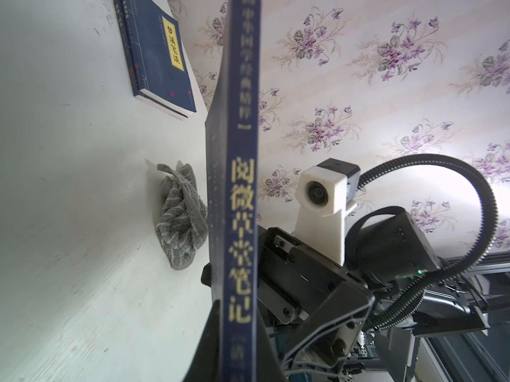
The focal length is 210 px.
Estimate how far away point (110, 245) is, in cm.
22.6
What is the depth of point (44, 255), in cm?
17.1
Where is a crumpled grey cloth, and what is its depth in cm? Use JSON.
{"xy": [179, 215], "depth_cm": 30.3}
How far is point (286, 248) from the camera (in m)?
0.20
